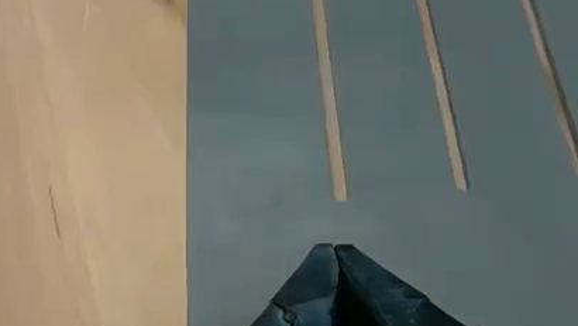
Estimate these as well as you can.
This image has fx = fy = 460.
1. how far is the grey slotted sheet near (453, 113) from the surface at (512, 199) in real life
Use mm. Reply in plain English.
Straight-line distance, the surface at (512, 199) to the grey slotted sheet near (453, 113): 29 millimeters.
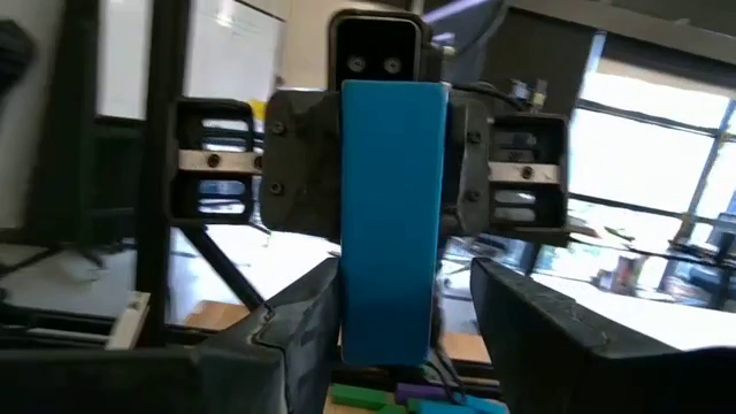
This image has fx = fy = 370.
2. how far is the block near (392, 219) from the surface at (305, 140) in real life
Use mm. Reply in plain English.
Straight-line distance, the surface at (305, 140) to the block near (392, 219): 67 millimeters.
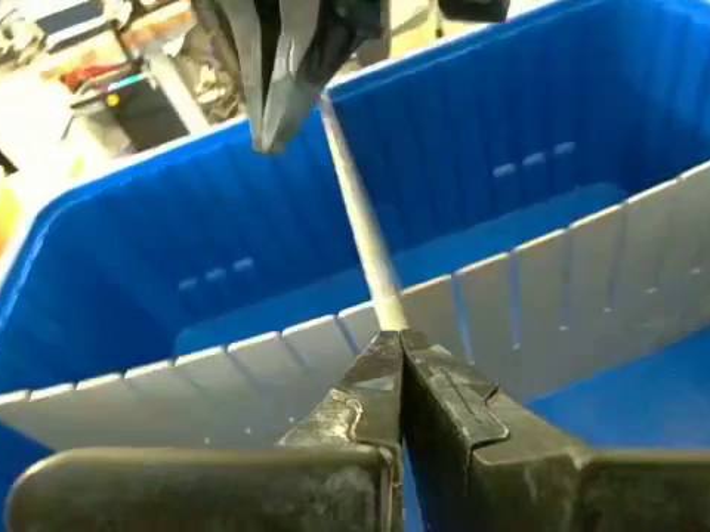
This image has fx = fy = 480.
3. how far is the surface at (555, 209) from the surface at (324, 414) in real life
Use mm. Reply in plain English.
Straight-line distance, the surface at (324, 414) to the surface at (555, 209): 357 millimeters.
